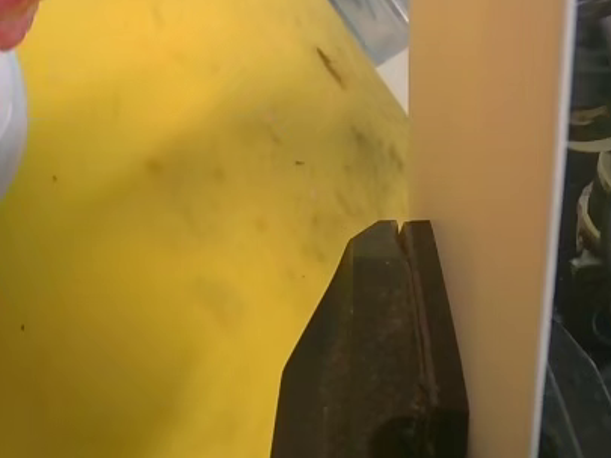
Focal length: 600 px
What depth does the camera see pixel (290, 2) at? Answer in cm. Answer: 37.8
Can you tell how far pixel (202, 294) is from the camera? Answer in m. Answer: 0.194
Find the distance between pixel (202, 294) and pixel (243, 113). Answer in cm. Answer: 10.4
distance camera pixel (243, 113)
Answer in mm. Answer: 268
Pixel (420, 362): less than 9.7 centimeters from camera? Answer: yes
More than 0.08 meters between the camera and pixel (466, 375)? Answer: no
